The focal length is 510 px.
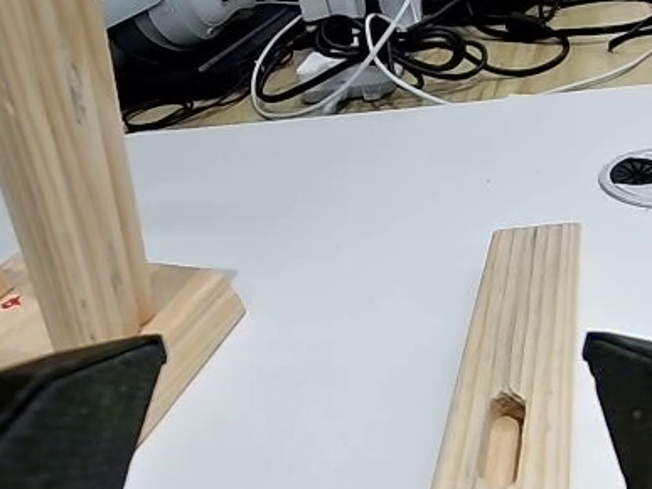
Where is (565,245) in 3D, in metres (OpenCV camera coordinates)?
(0.095, 0.000, 0.198)

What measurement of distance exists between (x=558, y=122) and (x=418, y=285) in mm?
174

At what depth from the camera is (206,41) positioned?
614mm

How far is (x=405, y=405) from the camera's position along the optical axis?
17.8 centimetres

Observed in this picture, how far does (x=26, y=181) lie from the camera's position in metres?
0.160

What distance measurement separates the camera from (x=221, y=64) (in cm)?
58.3

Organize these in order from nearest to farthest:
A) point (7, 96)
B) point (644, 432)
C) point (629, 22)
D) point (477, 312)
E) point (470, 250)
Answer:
point (644, 432) < point (7, 96) < point (477, 312) < point (470, 250) < point (629, 22)

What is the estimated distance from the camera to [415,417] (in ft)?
0.566

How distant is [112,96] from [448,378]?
0.483 feet

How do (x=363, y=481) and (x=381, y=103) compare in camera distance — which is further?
(x=381, y=103)

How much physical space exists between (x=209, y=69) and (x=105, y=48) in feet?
1.385

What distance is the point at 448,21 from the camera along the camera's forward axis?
57.1 cm

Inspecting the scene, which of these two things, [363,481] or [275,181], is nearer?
[363,481]

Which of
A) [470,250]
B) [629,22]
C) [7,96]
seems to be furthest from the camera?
[629,22]

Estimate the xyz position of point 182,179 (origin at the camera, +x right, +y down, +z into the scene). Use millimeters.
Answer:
(-103, -45, 395)

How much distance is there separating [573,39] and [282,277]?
386mm

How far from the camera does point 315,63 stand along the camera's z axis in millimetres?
487

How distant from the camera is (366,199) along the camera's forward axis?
30.9 cm

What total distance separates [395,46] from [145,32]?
0.288 meters

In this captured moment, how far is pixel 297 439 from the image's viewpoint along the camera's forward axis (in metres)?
0.178

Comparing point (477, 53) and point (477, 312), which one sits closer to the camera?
point (477, 312)

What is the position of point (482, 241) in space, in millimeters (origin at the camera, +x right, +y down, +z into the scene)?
(77, -1, 247)

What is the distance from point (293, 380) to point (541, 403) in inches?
3.85
